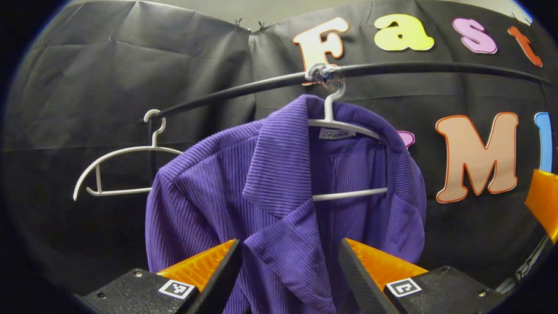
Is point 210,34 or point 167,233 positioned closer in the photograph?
point 167,233

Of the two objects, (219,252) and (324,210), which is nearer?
(219,252)

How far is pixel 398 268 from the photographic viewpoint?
0.08 meters

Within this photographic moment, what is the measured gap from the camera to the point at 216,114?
27.28 inches

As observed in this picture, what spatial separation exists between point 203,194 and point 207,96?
0.21m

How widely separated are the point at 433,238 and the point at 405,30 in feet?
2.74

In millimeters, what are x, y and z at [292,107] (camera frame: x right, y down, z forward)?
(13, -56, 188)

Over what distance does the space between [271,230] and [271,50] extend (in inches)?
36.70

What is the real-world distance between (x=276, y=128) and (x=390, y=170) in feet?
0.55

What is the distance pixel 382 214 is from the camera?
0.797 feet

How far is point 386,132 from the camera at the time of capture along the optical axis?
21.5cm

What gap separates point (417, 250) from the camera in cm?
20.1

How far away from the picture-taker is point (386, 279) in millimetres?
72

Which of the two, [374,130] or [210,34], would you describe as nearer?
[374,130]

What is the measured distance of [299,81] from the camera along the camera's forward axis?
0.24 meters

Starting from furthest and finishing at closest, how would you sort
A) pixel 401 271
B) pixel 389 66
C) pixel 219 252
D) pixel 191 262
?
pixel 389 66, pixel 219 252, pixel 191 262, pixel 401 271

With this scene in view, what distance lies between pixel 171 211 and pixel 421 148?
0.62 m

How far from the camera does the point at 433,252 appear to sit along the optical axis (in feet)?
1.42

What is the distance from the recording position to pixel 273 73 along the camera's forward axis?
0.81m

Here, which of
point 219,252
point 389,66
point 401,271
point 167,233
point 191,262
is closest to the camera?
point 401,271

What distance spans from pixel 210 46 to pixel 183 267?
2.851 ft

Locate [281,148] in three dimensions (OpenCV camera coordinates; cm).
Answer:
(0.2, -0.9, 17.6)

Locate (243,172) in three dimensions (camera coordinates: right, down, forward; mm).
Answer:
(-34, 17, 184)
